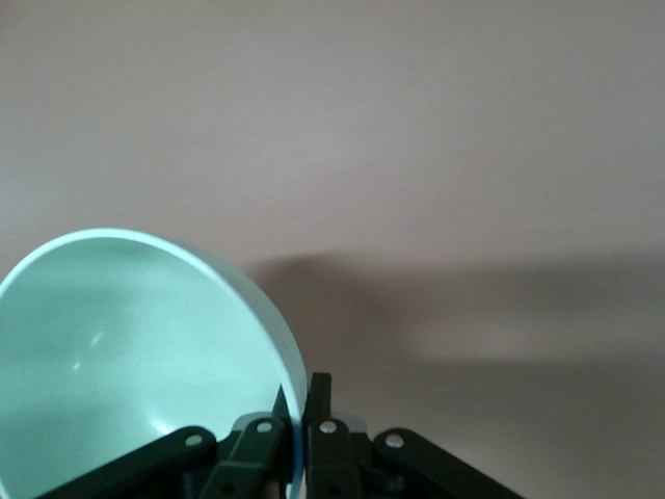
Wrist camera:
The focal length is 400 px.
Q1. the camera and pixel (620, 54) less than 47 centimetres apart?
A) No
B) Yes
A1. B

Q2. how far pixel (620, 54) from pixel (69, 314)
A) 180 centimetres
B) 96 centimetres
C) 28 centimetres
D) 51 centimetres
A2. C

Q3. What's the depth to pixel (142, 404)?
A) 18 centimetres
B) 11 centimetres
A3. A

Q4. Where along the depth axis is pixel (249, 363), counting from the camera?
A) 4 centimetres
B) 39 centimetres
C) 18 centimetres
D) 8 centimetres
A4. C

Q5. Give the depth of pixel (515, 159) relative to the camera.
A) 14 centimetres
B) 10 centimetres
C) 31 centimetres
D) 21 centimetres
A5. D

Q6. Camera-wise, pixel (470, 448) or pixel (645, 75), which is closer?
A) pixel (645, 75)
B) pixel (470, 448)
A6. A

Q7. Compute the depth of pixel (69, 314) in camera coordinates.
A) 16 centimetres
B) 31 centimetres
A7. A

